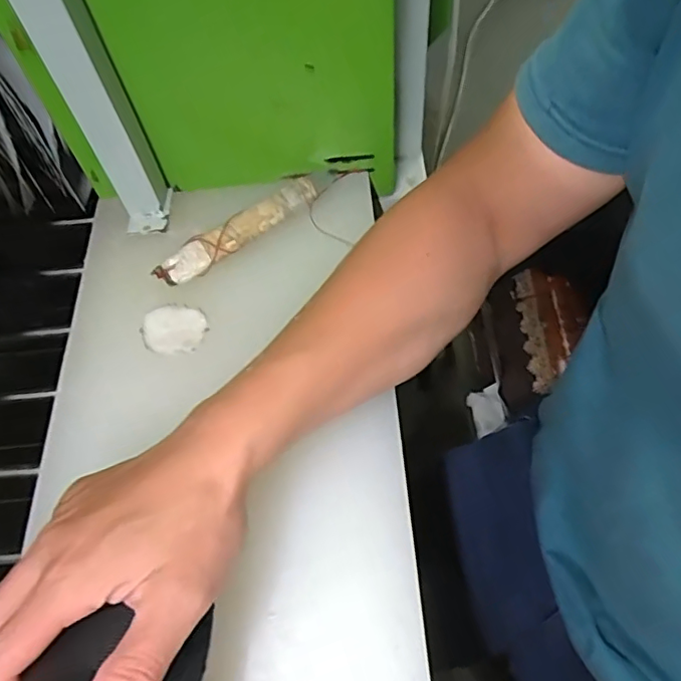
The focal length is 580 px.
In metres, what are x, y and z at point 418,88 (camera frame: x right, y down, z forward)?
(0.065, -0.210, 0.484)

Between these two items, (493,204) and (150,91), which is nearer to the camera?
(493,204)

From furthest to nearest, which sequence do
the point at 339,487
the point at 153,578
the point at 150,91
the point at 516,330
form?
the point at 516,330, the point at 150,91, the point at 339,487, the point at 153,578

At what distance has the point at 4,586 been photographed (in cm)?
27.8

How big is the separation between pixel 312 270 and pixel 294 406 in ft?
0.532

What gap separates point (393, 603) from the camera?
326 millimetres

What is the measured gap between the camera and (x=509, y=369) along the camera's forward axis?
25.69 inches

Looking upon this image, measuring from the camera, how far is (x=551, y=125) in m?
0.318

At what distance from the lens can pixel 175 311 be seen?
43.6cm

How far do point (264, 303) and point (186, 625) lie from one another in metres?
0.242

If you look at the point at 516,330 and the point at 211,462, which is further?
the point at 516,330

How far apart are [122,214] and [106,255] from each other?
0.045 metres

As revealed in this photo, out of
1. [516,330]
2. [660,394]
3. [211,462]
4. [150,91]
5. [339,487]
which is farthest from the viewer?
[516,330]

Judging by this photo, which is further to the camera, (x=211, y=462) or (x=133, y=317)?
(x=133, y=317)

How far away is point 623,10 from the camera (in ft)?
0.876

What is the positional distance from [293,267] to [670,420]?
27.5 centimetres

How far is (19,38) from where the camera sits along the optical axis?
379mm

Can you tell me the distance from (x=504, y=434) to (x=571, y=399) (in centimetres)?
11.8

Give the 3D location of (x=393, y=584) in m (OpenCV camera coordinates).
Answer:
(0.030, 0.140, 0.332)

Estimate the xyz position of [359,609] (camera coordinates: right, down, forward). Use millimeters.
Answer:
(10, 152, 326)

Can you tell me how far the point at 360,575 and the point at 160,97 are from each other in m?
0.426

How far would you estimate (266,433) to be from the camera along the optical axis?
1.002 feet

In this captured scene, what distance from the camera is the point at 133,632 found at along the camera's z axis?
0.788 ft
